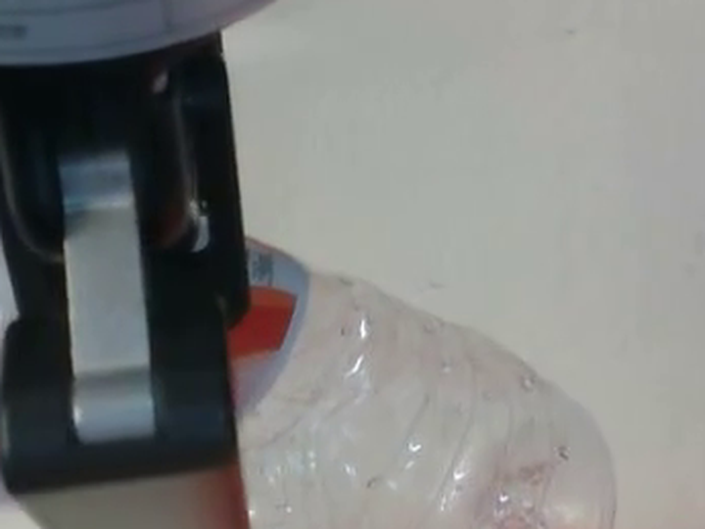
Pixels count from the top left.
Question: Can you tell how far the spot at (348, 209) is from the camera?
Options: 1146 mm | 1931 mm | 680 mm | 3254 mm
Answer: 680 mm

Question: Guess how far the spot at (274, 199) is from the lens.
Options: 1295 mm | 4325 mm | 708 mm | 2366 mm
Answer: 708 mm

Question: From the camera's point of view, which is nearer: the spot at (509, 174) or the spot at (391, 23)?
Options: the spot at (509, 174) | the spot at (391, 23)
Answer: the spot at (509, 174)

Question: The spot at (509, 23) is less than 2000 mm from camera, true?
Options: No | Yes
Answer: Yes

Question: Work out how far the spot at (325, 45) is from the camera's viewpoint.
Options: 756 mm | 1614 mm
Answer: 756 mm

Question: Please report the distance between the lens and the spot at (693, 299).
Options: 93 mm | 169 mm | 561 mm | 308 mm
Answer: 561 mm

